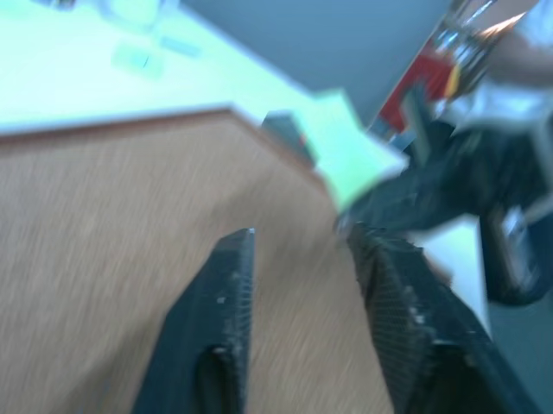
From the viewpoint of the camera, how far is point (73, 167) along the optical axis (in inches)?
8.31

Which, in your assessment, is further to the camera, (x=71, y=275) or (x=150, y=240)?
(x=150, y=240)

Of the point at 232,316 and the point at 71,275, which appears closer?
the point at 232,316

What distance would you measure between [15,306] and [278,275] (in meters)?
0.138

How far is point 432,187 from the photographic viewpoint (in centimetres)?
15.3

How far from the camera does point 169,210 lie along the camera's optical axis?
0.222m

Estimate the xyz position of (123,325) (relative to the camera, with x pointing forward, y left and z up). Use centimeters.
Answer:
(15.3, 6.9, -5.3)

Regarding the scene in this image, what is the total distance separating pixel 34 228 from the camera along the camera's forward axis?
168mm

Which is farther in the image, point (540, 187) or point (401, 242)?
point (540, 187)

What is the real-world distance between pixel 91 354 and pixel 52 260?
0.168ft

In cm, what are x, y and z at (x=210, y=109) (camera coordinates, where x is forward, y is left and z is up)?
(36.1, 7.1, 10.8)

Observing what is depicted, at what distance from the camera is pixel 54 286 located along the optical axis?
0.496 feet

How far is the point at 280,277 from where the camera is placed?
22.3 cm

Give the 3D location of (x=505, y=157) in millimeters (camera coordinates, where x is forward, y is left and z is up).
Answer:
(156, -107, 24)

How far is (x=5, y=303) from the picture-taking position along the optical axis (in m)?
0.137

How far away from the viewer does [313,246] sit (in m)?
0.265

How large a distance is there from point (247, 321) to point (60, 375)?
0.346ft

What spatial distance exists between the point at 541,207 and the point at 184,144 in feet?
0.817

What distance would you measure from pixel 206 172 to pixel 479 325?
23.9 centimetres

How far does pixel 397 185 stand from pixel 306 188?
187 millimetres

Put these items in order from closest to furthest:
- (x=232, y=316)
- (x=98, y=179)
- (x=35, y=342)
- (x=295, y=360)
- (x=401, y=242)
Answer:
(x=232, y=316) < (x=401, y=242) < (x=35, y=342) < (x=295, y=360) < (x=98, y=179)

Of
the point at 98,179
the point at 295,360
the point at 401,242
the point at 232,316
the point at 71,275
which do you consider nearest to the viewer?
the point at 232,316

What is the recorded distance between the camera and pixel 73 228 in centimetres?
17.8
